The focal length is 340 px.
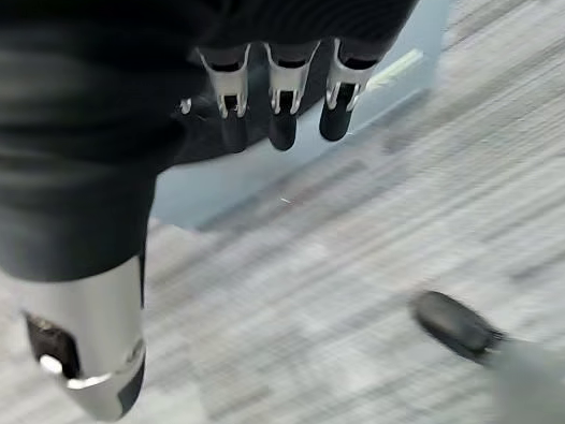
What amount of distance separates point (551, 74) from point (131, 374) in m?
0.685

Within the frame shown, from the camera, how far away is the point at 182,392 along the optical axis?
59.0cm

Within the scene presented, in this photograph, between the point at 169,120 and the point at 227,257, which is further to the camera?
the point at 227,257

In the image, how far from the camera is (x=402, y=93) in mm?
586

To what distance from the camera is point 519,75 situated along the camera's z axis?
0.561 m

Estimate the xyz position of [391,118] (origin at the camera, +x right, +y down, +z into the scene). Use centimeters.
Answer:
(18.1, -15.6, 59.7)

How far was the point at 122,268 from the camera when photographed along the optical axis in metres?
0.073

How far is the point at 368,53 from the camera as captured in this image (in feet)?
0.336

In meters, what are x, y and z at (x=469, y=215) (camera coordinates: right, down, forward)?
(0.278, 0.006, 0.537)

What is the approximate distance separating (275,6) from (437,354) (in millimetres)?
554

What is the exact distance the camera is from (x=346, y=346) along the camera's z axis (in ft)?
1.770

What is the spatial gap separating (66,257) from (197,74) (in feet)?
0.147

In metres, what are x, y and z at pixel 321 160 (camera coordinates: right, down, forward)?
(0.068, -0.091, 0.614)

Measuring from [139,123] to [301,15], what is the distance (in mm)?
43

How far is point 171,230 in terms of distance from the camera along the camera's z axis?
26.33 inches

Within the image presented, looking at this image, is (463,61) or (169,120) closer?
(169,120)

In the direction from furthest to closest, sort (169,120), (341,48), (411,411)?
(411,411)
(341,48)
(169,120)

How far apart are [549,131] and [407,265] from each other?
279 millimetres

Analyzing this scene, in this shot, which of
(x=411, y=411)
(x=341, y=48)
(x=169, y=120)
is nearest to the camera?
(x=169, y=120)

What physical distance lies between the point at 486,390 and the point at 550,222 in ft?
0.822

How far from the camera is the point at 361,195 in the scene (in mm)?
581

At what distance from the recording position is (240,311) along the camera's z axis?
0.592 metres

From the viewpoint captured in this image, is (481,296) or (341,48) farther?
(481,296)
